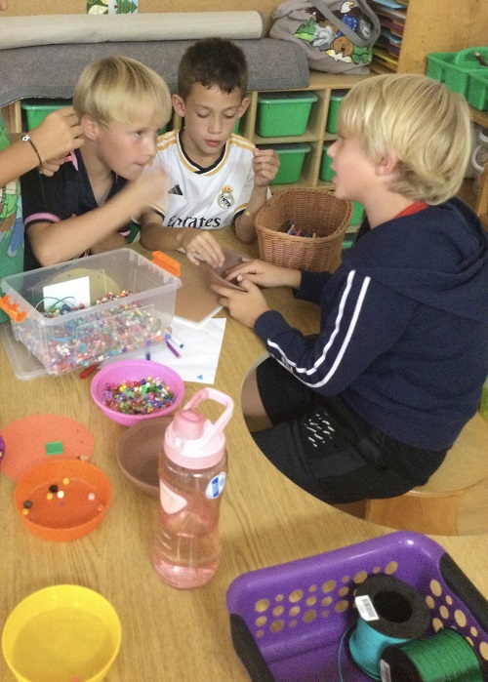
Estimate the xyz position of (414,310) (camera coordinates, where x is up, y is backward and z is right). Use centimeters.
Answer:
(5, -115, 30)

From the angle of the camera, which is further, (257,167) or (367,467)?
(257,167)

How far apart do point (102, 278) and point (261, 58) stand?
1.82 m

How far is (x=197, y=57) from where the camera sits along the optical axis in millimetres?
1845

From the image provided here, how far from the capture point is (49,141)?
1167mm

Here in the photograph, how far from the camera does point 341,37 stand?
2.94 meters

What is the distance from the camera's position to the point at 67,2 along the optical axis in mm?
2719

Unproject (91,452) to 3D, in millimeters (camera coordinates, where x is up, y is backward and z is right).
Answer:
(-170, -992, -233)

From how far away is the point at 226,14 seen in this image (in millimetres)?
2752

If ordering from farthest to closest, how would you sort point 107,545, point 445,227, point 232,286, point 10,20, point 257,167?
point 10,20
point 257,167
point 232,286
point 445,227
point 107,545

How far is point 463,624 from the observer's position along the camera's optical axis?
761 mm

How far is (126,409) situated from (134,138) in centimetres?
70

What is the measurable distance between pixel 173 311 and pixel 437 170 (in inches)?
22.4

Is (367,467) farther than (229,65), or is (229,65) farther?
(229,65)

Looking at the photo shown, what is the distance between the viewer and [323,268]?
5.22 ft

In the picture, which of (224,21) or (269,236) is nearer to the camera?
(269,236)

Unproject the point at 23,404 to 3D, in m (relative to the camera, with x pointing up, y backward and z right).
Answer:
(-0.10, -1.08, -0.36)

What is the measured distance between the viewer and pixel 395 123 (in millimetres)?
1140

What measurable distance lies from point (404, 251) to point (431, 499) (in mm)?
607

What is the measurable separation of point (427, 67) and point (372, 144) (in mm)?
2125

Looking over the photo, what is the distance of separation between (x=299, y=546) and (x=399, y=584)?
0.53 feet

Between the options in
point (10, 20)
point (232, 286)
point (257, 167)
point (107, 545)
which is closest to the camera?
point (107, 545)

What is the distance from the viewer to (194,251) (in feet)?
4.94
